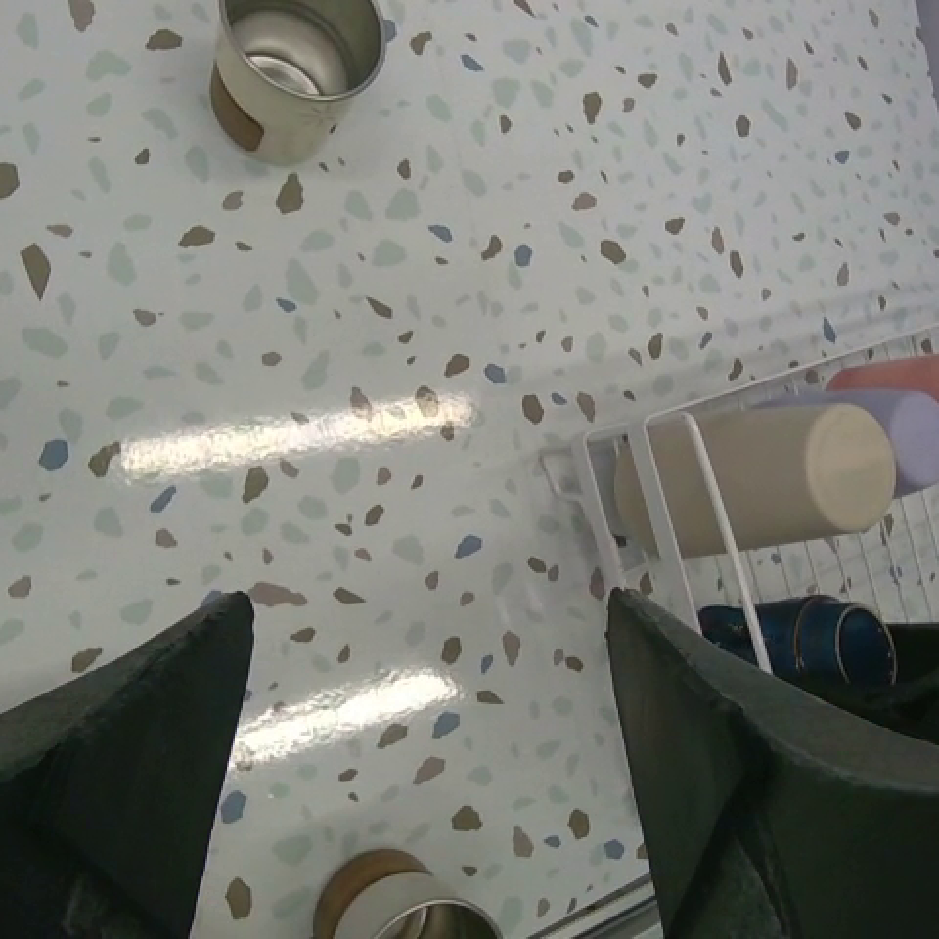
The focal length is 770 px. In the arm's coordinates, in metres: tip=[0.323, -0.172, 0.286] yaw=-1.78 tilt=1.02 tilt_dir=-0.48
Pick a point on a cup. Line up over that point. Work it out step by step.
Cup: at (294, 59)
Where the gripper would land: (237, 580)
Gap right in the picture ≈ 0.016 m
Gap up in the picture ≈ 0.285 m
Picture right, in the arm's axes = (cos(yaw), sin(yaw)) = (cos(-1.78), sin(-1.78)) = (-0.208, -0.978)
Picture up, in the arm's axes = (-sin(yaw), cos(yaw)) = (0.978, -0.208)
Move = gap right × picture right + gap up × picture up = 0.016 × (-0.208, -0.978) + 0.285 × (0.978, -0.208) = (0.275, -0.075) m
New position = tip + move = (0.323, -0.172) + (0.275, -0.075) = (0.598, -0.247) m
Distance to move = √(0.275² + (-0.075)²) = 0.285 m
Lined up before the move (within 0.02 m)? 0.285 ≥ 0.02, so no
